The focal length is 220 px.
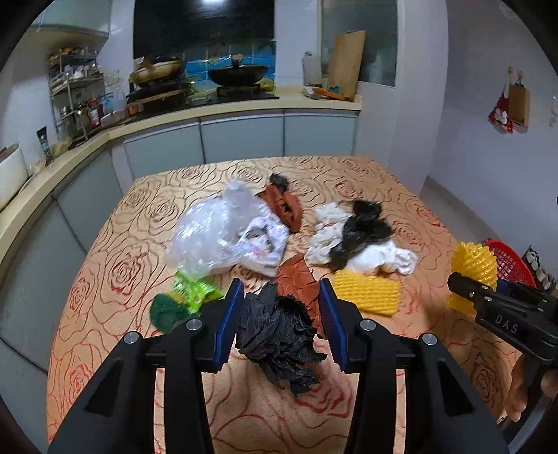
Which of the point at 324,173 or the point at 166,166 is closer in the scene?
the point at 324,173

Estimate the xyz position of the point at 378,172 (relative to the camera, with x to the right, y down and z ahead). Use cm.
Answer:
(24.5, -14.6, 47.4)

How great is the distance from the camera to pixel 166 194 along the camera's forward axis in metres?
0.394

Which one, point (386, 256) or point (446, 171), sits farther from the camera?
point (446, 171)

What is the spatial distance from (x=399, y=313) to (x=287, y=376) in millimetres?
165

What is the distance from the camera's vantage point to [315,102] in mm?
825

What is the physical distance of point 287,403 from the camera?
139 millimetres

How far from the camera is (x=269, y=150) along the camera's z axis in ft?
3.018

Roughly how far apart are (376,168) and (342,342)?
522 millimetres

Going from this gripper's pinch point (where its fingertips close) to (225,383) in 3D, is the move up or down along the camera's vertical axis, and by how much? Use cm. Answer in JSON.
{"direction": "down", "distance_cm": 9.9}

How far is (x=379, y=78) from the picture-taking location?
67.8cm

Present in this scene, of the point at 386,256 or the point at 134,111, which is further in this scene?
the point at 134,111

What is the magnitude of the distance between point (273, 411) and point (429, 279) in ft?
0.804

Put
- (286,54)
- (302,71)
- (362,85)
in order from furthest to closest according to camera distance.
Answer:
1. (302,71)
2. (286,54)
3. (362,85)

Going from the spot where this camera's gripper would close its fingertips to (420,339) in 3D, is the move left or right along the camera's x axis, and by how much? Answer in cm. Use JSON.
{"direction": "right", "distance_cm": 5.5}

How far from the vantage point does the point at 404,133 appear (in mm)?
713

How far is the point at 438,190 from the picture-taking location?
1789 millimetres

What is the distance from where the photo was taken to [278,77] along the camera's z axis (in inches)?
44.86

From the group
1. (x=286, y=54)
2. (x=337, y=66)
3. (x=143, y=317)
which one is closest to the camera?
(x=143, y=317)

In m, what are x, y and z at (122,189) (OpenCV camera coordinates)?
(-0.748, -0.205, 0.819)

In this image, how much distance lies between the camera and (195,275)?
7.76 inches

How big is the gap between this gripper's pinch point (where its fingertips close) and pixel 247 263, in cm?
9.8

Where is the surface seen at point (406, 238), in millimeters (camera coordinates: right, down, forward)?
(201, 10, 295)

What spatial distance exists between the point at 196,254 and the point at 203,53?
4.528ft

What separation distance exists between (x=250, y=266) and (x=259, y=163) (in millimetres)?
334

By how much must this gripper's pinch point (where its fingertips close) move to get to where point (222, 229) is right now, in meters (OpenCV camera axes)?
(-0.057, -0.038, 0.084)

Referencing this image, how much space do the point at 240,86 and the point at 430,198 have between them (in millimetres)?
1884
